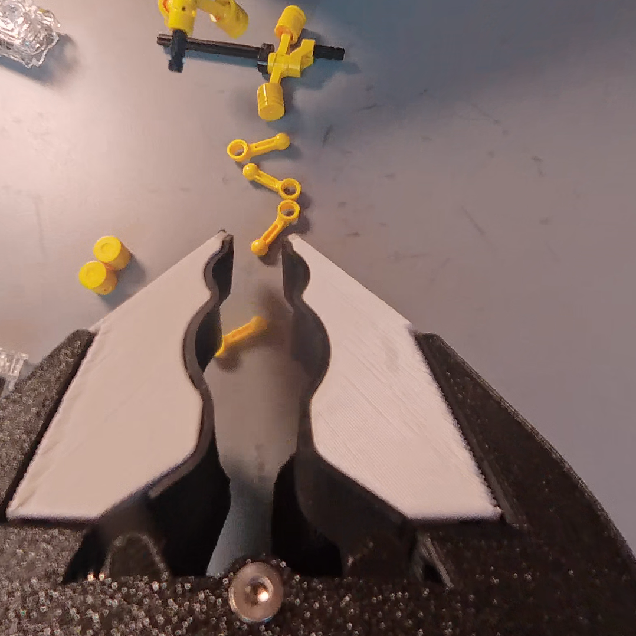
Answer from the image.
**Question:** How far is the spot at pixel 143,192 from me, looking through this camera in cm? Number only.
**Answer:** 16.9

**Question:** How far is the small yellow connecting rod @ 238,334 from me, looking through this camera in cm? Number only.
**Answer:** 15.4

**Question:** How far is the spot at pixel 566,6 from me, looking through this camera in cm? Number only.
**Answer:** 18.6

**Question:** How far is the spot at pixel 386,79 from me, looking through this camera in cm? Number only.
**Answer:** 18.0

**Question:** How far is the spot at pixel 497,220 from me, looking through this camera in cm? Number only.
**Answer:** 16.8

